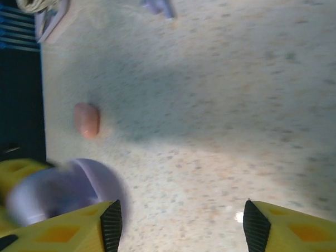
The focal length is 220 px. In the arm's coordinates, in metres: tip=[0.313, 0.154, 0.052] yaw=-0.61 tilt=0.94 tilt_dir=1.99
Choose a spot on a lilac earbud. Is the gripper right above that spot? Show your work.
Lilac earbud: pixel (157, 3)
Spot straight below the gripper: (244, 190)
Gap right in the picture ≈ -0.069 m
Gap up in the picture ≈ 0.131 m
Picture right, in the arm's axes = (cos(yaw), sin(yaw)) = (cos(-0.61), sin(-0.61)) = (0.820, -0.573)
Picture up, in the arm's axes = (-sin(yaw), cos(yaw)) = (0.573, 0.820)
Move = gap right × picture right + gap up × picture up = -0.069 × (0.820, -0.573) + 0.131 × (0.573, 0.820) = (0.018, 0.147) m
Target = tip + move = (0.313, 0.154) + (0.018, 0.147) = (0.331, 0.301) m
Distance to move = √(0.018² + 0.147²) = 0.148 m
Lined up (within 0.02 m)? 0.148 ≥ 0.02, so no
